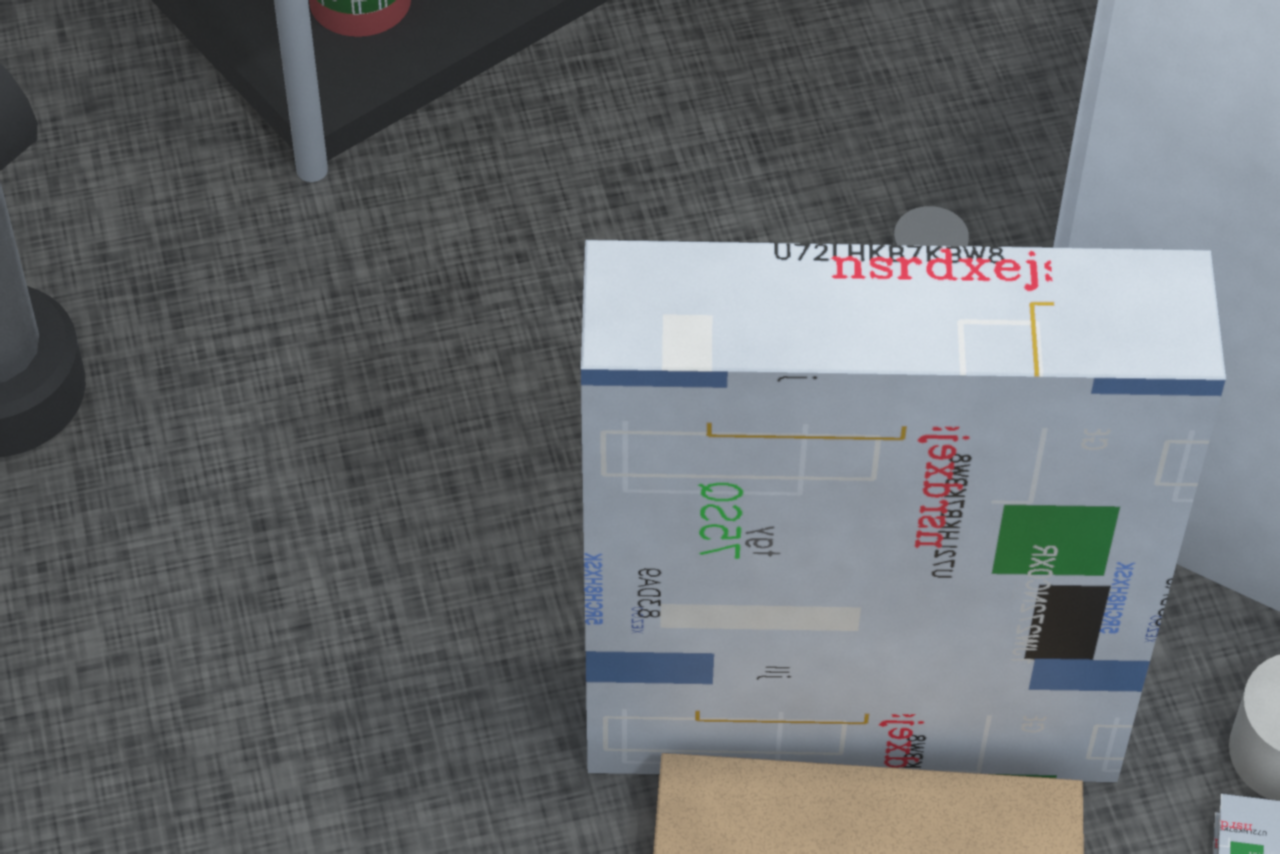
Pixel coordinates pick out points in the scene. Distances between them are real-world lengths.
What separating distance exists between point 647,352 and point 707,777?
0.803ft

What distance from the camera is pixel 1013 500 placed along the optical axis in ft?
3.488

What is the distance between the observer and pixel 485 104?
4.698ft

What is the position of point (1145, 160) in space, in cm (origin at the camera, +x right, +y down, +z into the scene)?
(18.3, -9.7, 111.3)

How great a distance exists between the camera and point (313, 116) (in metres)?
1.370

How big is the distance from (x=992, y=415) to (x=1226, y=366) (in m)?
0.186

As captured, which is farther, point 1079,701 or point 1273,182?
point 1079,701

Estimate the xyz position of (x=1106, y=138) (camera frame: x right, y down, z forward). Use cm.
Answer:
(17.0, -10.5, 111.5)

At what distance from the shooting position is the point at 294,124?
1.374 metres

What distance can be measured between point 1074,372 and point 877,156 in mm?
425

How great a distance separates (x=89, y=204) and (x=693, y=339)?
47.4cm

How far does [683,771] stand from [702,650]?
6.9 cm

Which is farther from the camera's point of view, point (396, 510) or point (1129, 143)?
point (396, 510)

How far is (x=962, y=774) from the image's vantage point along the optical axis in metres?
1.193

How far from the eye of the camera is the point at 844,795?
1.187 metres

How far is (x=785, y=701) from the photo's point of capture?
46.31 inches

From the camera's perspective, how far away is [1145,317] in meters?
1.018

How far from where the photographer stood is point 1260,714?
3.938ft

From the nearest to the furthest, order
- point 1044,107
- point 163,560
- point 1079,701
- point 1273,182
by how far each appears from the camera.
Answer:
point 1273,182 → point 1079,701 → point 163,560 → point 1044,107

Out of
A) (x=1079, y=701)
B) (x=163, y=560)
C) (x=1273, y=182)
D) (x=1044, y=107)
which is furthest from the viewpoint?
(x=1044, y=107)

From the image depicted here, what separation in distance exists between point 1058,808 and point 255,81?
513mm

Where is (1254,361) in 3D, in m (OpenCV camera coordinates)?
(0.233, -0.025, 1.163)

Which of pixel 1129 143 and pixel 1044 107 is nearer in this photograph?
pixel 1129 143
